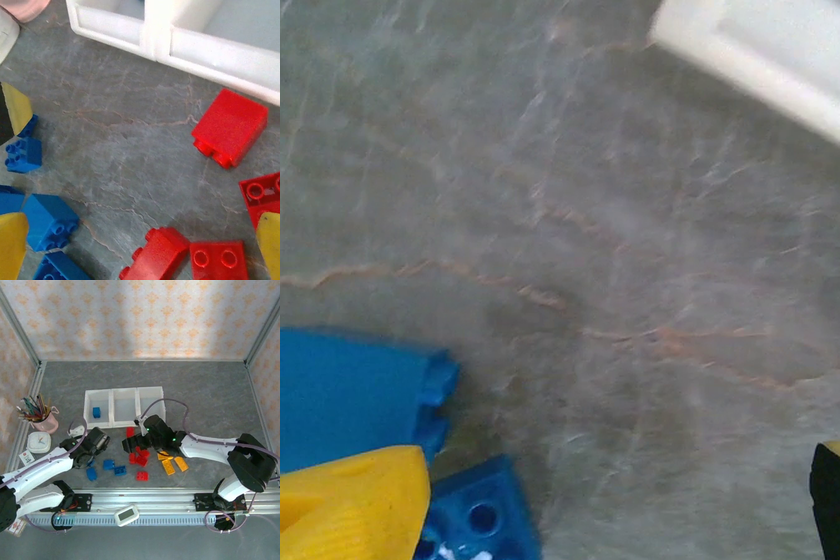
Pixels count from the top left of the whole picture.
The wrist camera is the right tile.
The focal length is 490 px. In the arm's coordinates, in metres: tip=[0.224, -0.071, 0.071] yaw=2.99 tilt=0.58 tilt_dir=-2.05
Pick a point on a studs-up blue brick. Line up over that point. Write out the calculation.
Studs-up blue brick: at (484, 526)
Where the gripper would land: (576, 418)
Gap right in the picture ≈ -0.026 m
Gap up in the picture ≈ -0.023 m
Picture right, in the arm's axes = (cos(yaw), sin(yaw)) = (cos(2.99), sin(2.99)) = (-0.989, 0.151)
Picture up, in the arm's axes = (-sin(yaw), cos(yaw)) = (-0.151, -0.989)
Move = gap right × picture right + gap up × picture up = -0.026 × (-0.989, 0.151) + (-0.023) × (-0.151, -0.989) = (0.029, 0.019) m
New position = tip + move = (0.224, -0.071) + (0.029, 0.019) = (0.253, -0.052) m
Distance to move = √(0.029² + 0.019²) = 0.035 m
Lined up before the move (within 0.02 m)? 0.035 ≥ 0.02, so no
